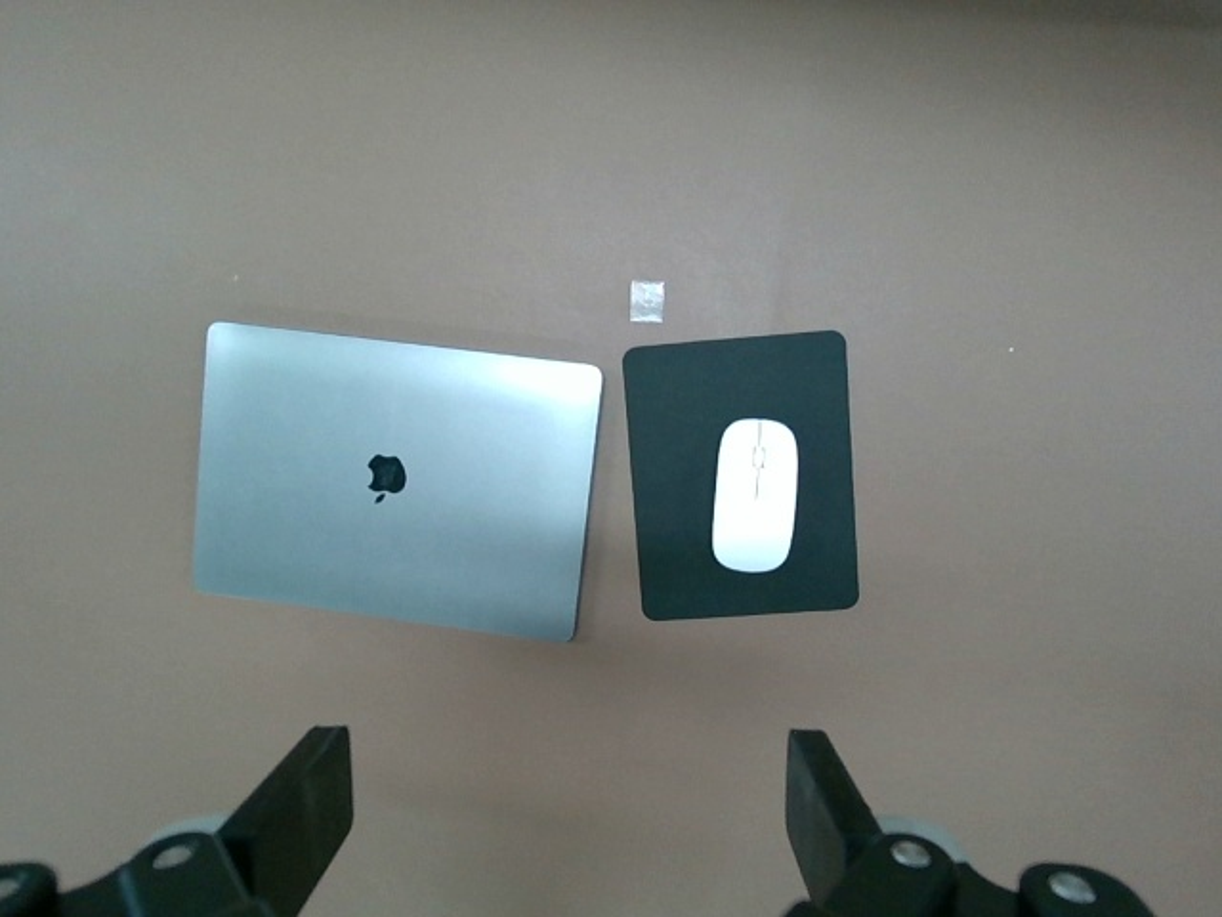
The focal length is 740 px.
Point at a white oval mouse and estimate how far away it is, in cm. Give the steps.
Position in the image: (757, 497)
Edges: (750, 572), (762, 418)
Apparent span = √((762 - 750)² + (572 - 418)²) = 154 px
Actual span ≈ 11.6 cm
Depth = focal length × actual span / apparent span = 740 × 11.6 / 154 = 55.7 cm
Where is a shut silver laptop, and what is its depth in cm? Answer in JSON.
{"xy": [392, 478], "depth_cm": 55.9}
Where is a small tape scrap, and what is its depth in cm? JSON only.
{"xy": [650, 300], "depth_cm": 54.4}
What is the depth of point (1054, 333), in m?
0.528
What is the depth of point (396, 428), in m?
0.555
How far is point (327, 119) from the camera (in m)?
0.547
